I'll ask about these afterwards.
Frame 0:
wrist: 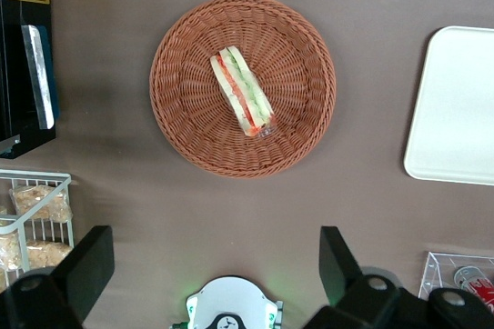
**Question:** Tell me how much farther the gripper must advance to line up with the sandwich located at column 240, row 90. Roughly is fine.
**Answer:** About 36 cm along the axis.

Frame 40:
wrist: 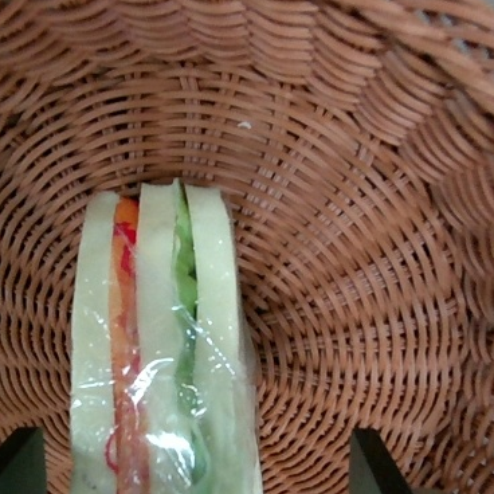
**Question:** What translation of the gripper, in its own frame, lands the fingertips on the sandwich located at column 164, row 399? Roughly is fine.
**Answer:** 1 cm left, 2 cm up and 2 cm back to get there.

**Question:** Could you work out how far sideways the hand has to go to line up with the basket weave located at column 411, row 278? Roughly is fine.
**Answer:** Just about 7 cm right.

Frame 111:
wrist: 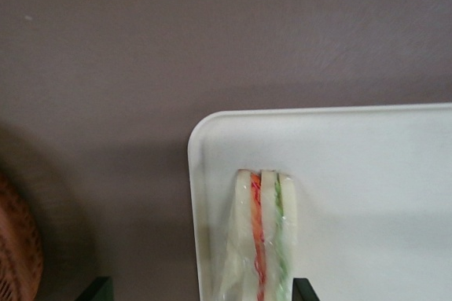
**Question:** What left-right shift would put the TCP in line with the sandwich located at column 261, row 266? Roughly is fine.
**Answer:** 4 cm right, approximately.

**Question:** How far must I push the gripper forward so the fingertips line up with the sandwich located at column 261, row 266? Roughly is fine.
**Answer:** 9 cm ahead.

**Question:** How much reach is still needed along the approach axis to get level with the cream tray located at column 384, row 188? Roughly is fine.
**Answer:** 10 cm in the pointing direction.

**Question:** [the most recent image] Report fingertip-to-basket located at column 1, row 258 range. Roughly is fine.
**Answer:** About 21 cm straight-line.

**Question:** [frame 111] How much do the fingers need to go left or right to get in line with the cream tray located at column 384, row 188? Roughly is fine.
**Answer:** Looks like 15 cm right.

